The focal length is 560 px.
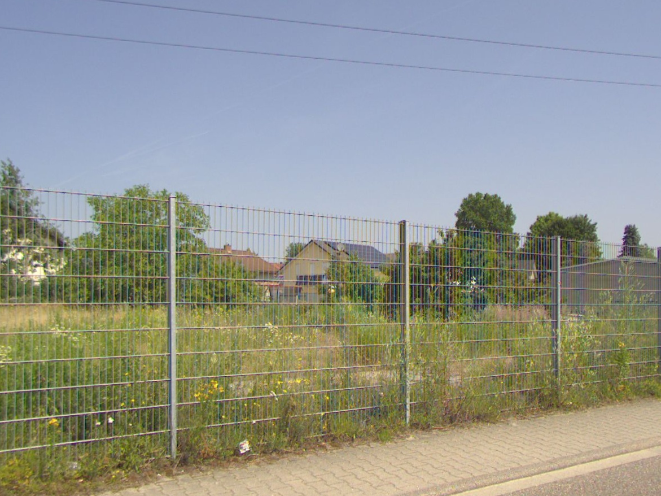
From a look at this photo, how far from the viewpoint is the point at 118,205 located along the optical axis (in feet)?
91.6

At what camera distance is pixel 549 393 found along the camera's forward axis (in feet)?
22.8

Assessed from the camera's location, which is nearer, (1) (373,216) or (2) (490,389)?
(1) (373,216)

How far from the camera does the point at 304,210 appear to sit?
5.23 metres

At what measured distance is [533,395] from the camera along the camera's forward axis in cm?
691

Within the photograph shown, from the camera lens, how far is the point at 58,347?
5239mm

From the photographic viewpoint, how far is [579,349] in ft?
24.6

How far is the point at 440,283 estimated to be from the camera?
1760 centimetres

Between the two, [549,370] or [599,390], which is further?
[599,390]

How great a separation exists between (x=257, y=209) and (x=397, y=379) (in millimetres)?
2196

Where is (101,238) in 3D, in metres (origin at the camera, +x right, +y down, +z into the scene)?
(-11.38, -0.43, 27.29)

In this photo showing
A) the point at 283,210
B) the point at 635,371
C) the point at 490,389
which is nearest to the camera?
the point at 283,210

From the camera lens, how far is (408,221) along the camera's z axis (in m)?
6.03

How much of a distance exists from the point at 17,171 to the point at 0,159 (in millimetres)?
1431

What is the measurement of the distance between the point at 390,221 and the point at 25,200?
1693 inches

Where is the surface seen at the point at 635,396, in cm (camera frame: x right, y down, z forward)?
(408, 192, 749)

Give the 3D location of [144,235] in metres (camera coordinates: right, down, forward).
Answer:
(-9.11, -0.58, 26.91)

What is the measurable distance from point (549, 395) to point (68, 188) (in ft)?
19.4

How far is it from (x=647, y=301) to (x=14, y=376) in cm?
843

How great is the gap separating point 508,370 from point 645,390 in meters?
1.99

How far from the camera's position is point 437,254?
17.5 m

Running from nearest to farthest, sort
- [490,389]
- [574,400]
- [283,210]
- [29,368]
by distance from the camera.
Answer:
1. [29,368]
2. [283,210]
3. [490,389]
4. [574,400]
